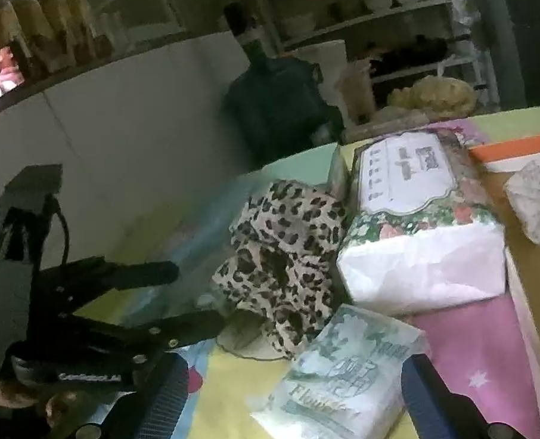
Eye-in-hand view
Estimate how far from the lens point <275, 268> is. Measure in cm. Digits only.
20.1
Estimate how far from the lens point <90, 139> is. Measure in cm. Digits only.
51.5
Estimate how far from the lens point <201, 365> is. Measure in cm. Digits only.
22.5
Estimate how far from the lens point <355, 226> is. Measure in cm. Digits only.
18.3
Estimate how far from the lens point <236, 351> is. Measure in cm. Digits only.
22.2
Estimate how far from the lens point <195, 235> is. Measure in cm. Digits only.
40.7
